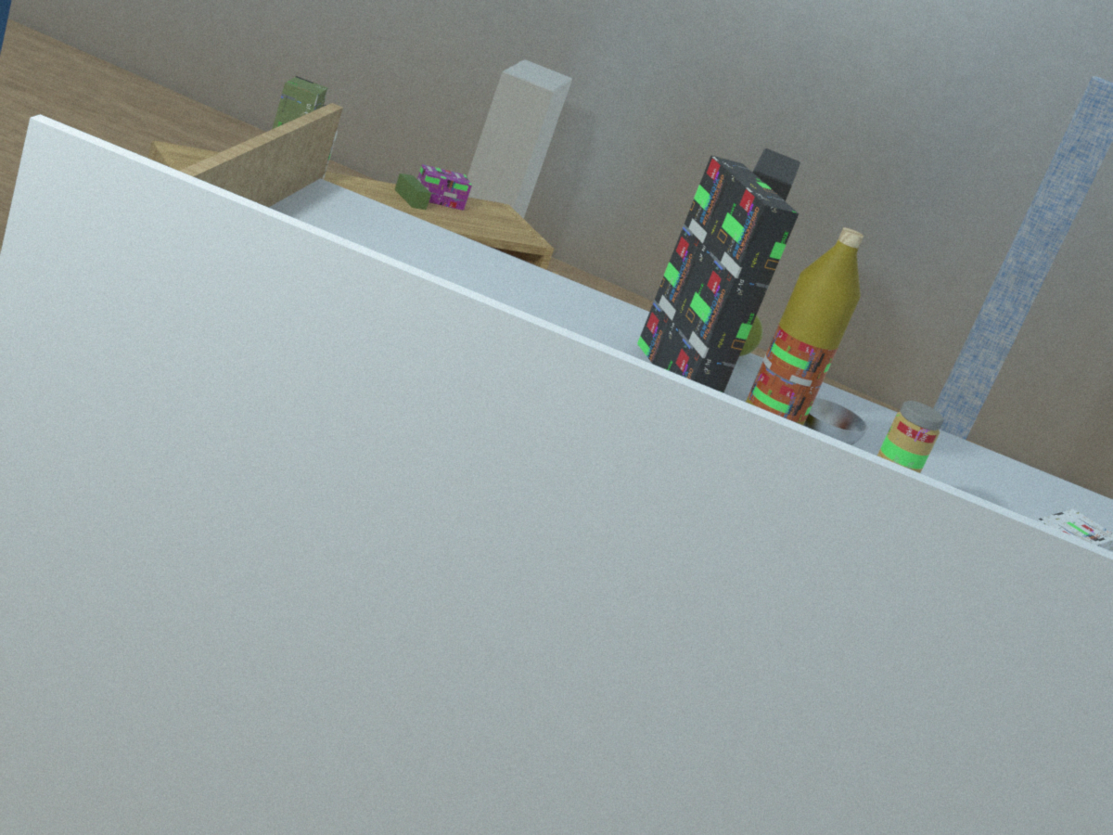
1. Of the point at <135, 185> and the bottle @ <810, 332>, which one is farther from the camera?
My answer is the bottle @ <810, 332>.
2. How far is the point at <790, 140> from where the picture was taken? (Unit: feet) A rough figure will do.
It's 17 ft away.
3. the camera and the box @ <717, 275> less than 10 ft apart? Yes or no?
Yes.
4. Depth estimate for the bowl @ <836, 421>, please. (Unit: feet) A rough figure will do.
8 ft from the camera.
